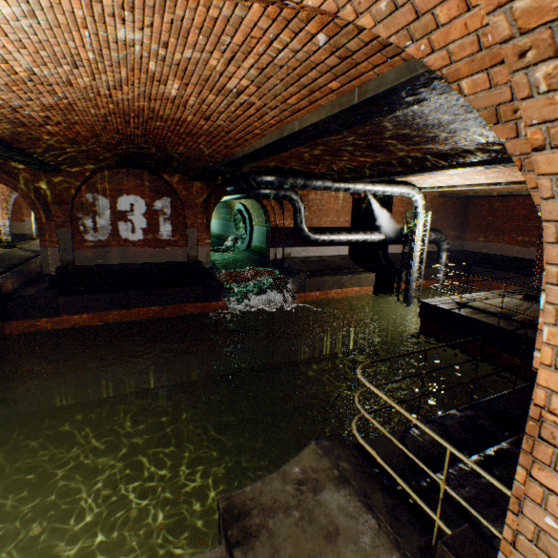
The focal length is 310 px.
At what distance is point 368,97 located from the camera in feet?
9.46

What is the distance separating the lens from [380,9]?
162 cm

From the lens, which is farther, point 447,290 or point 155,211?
point 447,290

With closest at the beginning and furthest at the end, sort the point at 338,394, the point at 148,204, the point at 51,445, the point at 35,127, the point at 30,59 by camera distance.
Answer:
1. the point at 30,59
2. the point at 35,127
3. the point at 51,445
4. the point at 148,204
5. the point at 338,394

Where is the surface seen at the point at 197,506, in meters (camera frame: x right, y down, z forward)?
(-2.37, 6.65, 9.06)

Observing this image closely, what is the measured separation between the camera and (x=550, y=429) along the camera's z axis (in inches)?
48.9

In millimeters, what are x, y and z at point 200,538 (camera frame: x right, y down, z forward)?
(-1069, 3535, 4239)

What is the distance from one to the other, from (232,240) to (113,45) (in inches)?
880

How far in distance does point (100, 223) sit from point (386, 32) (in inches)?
540

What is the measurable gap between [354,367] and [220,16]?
15969 mm

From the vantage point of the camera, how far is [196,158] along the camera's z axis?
835cm

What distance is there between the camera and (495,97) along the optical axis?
1556mm

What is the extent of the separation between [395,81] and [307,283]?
493 inches

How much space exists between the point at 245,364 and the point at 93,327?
675cm

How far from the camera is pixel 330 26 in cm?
226

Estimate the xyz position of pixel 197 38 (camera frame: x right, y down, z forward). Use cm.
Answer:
(-74, -221, 274)

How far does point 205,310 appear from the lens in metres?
13.1

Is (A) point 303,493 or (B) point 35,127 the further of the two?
(B) point 35,127

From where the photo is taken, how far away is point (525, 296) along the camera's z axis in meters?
10.5

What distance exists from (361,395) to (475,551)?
41.2 feet

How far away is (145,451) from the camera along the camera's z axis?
35.3ft

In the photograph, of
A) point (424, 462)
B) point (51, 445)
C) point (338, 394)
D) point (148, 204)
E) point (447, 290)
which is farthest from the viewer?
point (447, 290)

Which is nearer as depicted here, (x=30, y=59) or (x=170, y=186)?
(x=30, y=59)
